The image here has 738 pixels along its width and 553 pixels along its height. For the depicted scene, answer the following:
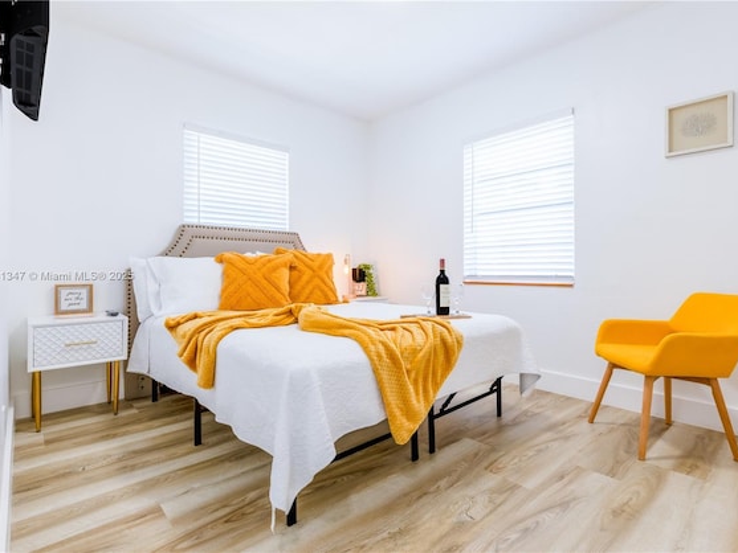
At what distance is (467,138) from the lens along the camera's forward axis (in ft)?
12.4

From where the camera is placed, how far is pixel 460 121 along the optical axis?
387 cm

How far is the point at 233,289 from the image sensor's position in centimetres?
299

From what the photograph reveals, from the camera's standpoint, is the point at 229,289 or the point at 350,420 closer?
the point at 350,420

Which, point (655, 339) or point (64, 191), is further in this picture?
point (64, 191)

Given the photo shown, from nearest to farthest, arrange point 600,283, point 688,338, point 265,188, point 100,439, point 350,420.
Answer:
point 350,420, point 688,338, point 100,439, point 600,283, point 265,188

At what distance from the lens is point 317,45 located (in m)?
3.23

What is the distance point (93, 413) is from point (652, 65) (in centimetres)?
428

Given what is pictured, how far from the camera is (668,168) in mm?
2637

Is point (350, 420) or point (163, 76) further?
point (163, 76)

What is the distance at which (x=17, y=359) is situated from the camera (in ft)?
9.38

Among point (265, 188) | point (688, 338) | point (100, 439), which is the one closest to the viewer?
point (688, 338)

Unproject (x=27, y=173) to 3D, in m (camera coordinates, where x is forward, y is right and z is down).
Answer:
(2.85, -2.16, -0.65)

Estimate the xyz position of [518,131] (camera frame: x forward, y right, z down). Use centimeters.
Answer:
(343, 121, -117)

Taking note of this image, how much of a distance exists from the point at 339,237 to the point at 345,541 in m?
3.33

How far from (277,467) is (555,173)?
9.23ft

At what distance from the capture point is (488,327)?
7.76 feet

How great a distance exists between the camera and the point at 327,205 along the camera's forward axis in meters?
4.48

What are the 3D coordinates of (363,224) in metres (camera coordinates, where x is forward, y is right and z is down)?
(4.80, -0.05, -0.58)

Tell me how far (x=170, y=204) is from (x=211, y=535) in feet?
8.42

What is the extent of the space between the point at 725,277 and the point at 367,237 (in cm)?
321

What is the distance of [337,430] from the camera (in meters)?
1.62

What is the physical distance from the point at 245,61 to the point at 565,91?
2.47 meters
